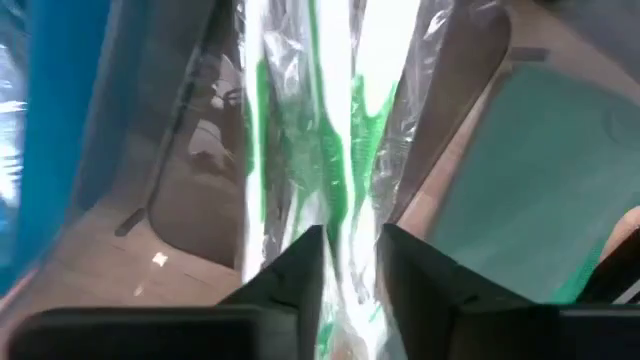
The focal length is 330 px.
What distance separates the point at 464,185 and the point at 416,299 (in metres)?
0.11

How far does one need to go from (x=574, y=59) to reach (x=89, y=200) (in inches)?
9.42

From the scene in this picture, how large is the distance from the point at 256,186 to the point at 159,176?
0.163 feet

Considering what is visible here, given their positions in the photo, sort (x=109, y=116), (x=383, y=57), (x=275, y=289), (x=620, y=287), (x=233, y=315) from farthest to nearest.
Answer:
(x=620, y=287) → (x=109, y=116) → (x=383, y=57) → (x=275, y=289) → (x=233, y=315)

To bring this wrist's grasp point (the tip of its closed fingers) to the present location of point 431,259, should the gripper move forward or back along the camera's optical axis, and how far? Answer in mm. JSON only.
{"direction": "back", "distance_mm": 32}

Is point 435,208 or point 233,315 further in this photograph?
point 435,208

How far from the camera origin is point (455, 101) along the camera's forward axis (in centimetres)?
15.0

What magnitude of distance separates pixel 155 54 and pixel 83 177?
71 millimetres

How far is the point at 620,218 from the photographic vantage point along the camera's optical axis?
18.0cm

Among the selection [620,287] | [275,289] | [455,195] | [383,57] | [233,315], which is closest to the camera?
[233,315]

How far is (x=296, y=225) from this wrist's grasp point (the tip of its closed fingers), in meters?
0.03

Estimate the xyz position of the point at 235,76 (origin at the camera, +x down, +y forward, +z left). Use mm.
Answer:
(-45, 141, 40)

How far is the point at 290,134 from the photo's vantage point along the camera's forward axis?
12.3 cm

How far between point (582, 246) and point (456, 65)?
0.444 feet

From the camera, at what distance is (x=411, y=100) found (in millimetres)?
147

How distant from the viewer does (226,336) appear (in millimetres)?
35

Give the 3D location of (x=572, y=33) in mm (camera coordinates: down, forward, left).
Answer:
(-64, 141, -108)

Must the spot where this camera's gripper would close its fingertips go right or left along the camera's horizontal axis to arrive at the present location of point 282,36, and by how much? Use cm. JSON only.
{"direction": "left", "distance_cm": 2.6}

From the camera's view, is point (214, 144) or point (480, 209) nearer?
point (214, 144)

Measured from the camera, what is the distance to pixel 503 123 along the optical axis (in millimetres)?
156

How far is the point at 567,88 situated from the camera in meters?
0.15

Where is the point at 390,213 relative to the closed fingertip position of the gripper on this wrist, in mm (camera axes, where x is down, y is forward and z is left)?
(-1, 63, -24)

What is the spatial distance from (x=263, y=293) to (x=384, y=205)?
0.12 m

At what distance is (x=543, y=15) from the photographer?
5.40 inches

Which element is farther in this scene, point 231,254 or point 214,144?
point 231,254

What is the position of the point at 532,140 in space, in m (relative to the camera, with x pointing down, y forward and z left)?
(-0.020, 0.160, -0.102)

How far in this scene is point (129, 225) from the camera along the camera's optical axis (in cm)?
16.6
